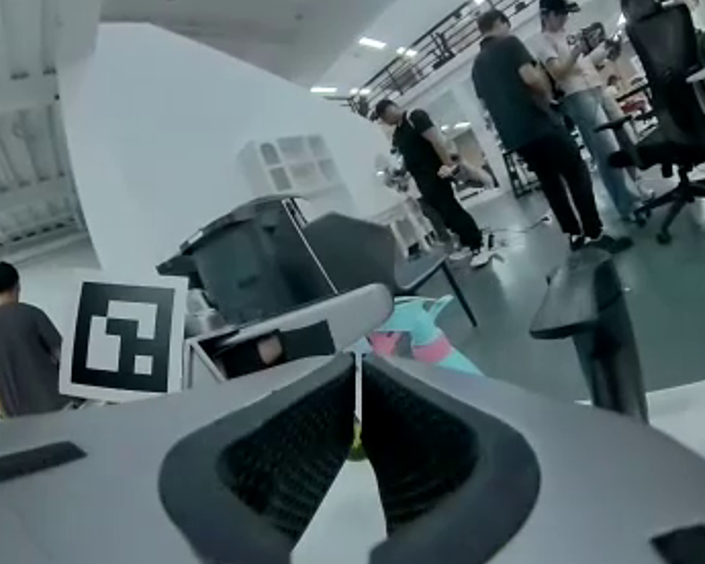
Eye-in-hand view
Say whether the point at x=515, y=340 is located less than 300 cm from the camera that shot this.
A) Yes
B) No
A

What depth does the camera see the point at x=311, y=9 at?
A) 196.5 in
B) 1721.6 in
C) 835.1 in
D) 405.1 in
A

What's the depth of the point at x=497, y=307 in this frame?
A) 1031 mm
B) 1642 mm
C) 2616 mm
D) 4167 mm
B

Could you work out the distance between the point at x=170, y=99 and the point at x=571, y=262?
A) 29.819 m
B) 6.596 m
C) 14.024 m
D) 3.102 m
D

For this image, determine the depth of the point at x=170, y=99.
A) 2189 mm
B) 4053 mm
A

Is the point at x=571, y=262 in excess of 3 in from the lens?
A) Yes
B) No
A

